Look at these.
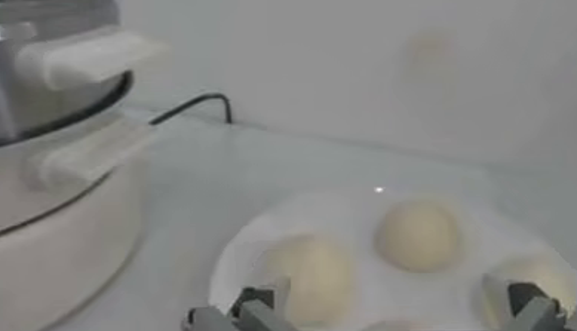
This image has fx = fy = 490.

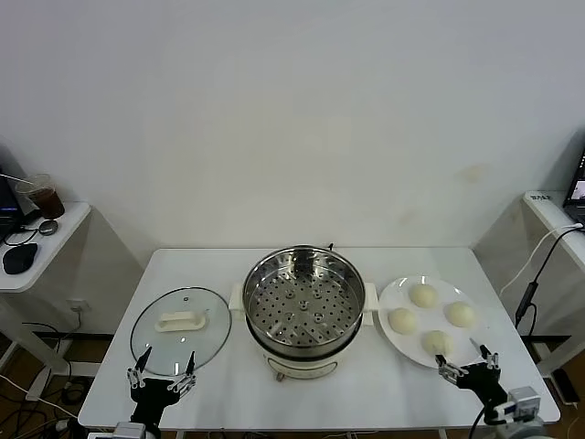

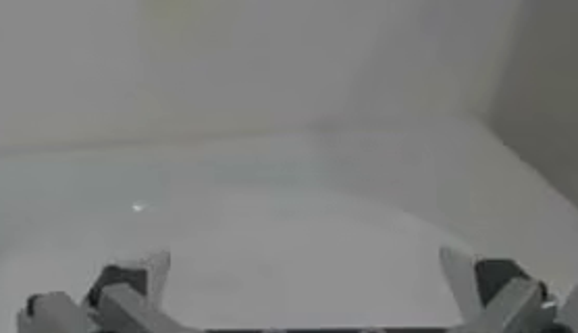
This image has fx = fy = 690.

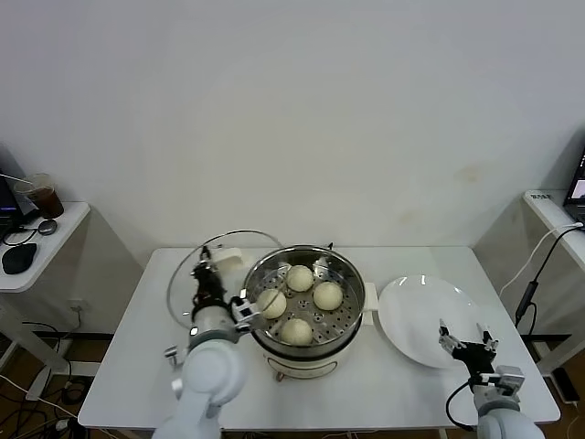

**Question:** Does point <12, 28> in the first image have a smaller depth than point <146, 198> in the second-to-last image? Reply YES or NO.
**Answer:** YES

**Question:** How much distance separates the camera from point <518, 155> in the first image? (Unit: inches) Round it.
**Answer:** 24

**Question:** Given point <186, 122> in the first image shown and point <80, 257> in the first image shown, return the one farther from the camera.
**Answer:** point <186, 122> in the first image shown

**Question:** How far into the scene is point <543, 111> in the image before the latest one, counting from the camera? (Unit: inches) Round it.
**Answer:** 26

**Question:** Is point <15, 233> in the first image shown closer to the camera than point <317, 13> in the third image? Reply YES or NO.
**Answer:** YES

